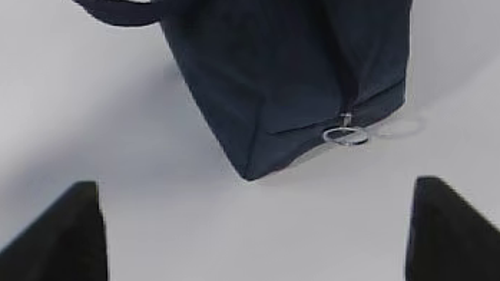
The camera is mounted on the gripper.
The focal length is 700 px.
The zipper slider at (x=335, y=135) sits 35 centimeters from the gripper's fingertips.
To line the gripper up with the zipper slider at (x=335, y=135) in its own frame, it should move 6 centimeters to the right and 15 centimeters down.
